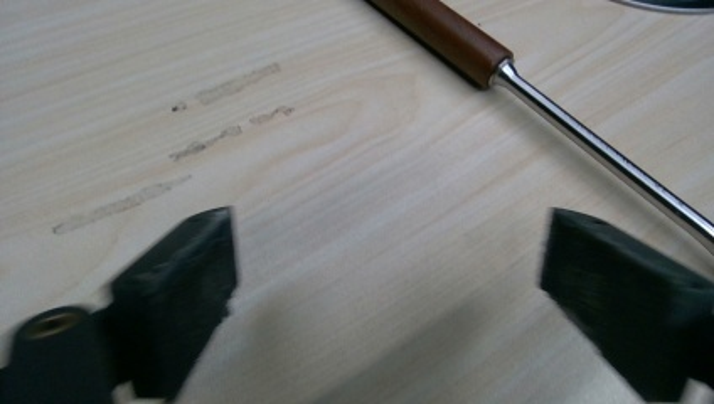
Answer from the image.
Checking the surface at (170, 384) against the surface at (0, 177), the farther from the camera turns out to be the surface at (0, 177).
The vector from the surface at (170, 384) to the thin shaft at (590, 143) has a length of 0.157 m.
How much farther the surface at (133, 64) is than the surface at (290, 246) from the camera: 0.041 m.
